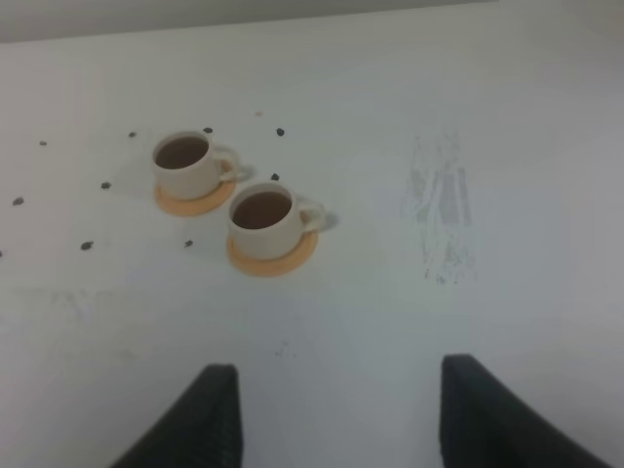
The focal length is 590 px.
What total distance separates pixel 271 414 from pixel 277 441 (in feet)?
0.059

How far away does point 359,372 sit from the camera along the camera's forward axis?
1.266 feet

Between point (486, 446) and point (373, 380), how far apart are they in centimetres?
29.7

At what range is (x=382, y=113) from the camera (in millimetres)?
563

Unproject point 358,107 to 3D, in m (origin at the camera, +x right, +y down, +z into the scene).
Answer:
(0.047, -0.127, 0.574)

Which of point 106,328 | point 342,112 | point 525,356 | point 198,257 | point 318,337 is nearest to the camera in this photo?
point 525,356

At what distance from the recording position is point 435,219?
0.465 m

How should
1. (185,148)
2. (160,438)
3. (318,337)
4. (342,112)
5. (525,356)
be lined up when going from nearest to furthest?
(160,438), (525,356), (318,337), (185,148), (342,112)

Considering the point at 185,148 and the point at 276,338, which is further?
the point at 185,148

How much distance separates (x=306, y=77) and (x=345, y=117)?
83 millimetres

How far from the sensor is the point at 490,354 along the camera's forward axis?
38.2 centimetres

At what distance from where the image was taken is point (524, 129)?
0.522 meters

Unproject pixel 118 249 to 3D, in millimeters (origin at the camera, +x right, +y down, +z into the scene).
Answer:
(-159, 9, 490)

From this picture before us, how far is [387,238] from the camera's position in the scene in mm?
459

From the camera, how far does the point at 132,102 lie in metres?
0.628

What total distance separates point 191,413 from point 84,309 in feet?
1.278

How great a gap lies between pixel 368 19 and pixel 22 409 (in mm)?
528

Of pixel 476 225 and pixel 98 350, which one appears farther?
pixel 476 225

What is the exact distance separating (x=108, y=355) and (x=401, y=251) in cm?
22.7

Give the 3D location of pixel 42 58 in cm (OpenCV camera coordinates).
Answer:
(-32.1, -21.5, 71.2)

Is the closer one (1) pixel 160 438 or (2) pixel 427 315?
(1) pixel 160 438

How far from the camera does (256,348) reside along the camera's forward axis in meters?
0.409

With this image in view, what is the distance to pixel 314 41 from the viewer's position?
2.174 feet
